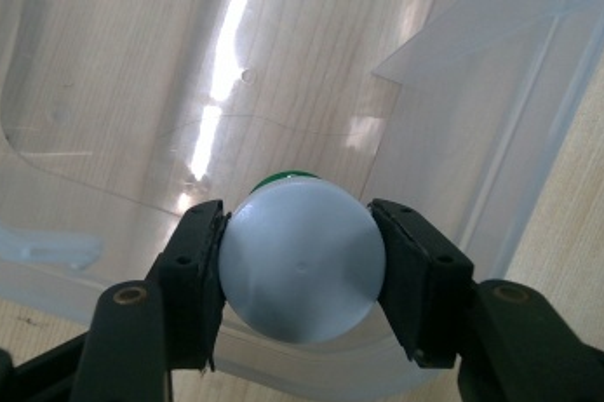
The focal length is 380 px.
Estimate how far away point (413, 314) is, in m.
0.077
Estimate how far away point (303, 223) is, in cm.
8.5
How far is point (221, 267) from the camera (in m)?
0.088
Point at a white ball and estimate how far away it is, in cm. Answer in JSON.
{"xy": [302, 256], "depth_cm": 8.4}
